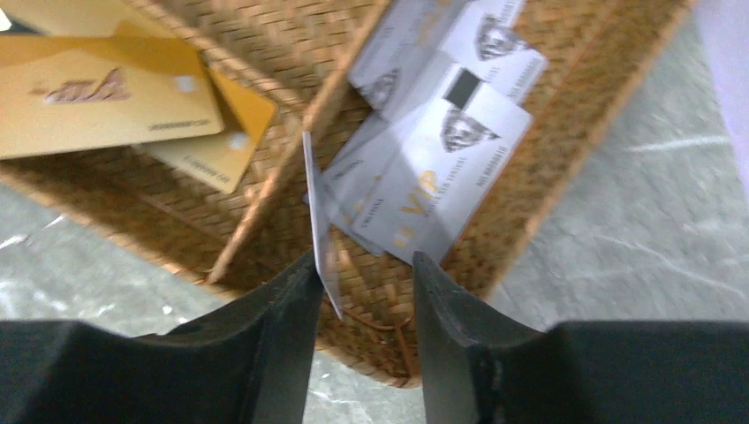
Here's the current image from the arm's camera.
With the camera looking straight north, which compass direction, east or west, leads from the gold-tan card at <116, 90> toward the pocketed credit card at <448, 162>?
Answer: east
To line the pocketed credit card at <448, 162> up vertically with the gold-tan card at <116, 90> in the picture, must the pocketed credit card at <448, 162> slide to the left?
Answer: yes
